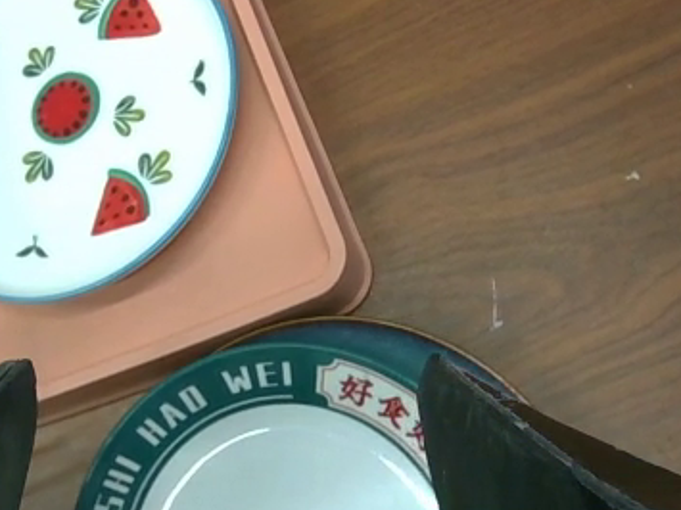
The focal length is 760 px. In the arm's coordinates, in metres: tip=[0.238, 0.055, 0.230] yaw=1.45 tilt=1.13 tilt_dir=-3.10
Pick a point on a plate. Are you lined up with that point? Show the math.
Plate: pixel (66, 110)
Going straight down, the gripper lands at: (380, 421)
Gap right in the image: about -0.157 m
Gap up in the image: about 0.167 m
Image right, in the arm's axes = (cos(yaw), sin(yaw)) = (cos(1.45), sin(1.45)) = (0.121, 0.993)
Image up, in the arm's axes = (-sin(yaw), cos(yaw)) = (-0.993, 0.121)
Move = gap right * image right + gap up * image up = -0.157 * (0.121, 0.993) + 0.167 * (-0.993, 0.121) = (-0.185, -0.136) m
New position = tip + move = (0.238, 0.055) + (-0.185, -0.136) = (0.053, -0.081) m
Distance to move = sqrt((-0.185)^2 + (-0.136)^2) = 0.230 m
Lined up (within 0.02 m)? 0.230 >= 0.02, so no
